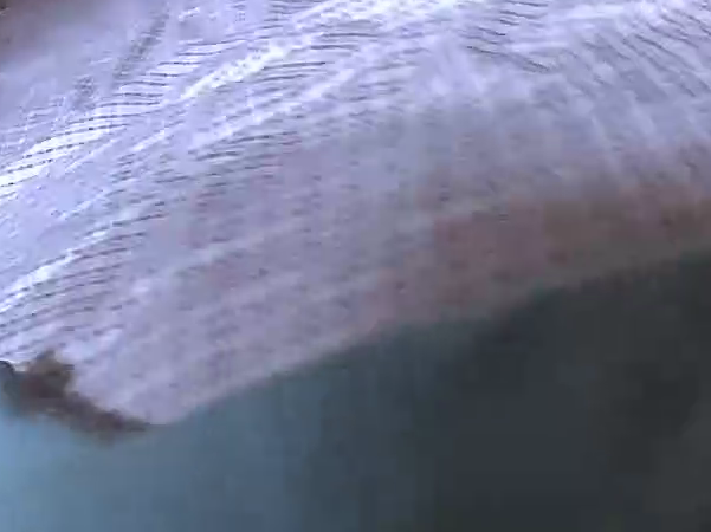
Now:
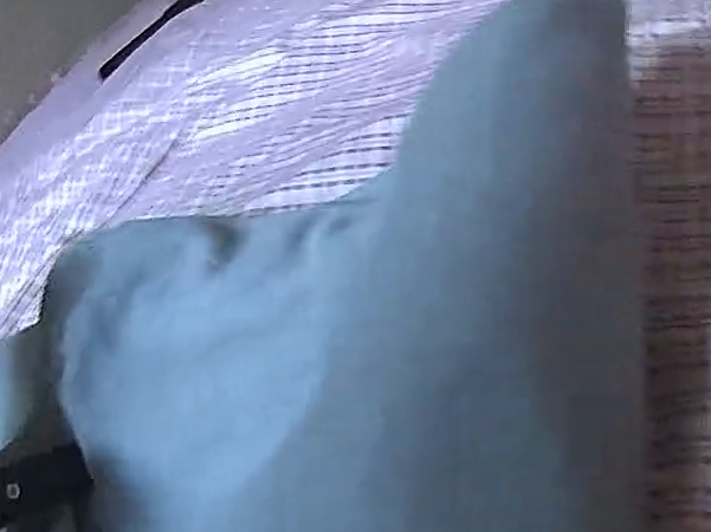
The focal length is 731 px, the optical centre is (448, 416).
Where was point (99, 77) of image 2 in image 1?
out of view
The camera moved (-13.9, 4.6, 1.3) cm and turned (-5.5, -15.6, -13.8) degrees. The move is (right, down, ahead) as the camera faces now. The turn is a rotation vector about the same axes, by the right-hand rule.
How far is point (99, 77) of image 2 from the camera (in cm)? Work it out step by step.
Match in image 1: out of view, so can't triangulate
Estimated depth ≈ 60.2 cm
